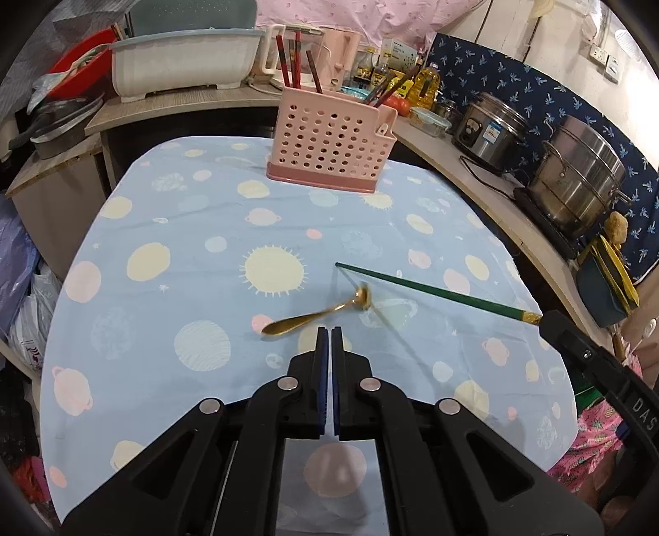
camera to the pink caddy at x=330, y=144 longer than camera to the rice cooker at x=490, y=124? nope
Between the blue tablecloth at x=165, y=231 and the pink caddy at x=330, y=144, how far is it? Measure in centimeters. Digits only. 24.9
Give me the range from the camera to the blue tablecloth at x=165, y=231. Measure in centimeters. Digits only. 24.3
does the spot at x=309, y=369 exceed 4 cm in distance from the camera yep
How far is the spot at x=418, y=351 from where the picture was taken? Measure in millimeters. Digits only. 233
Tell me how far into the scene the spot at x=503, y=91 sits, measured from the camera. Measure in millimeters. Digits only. 703
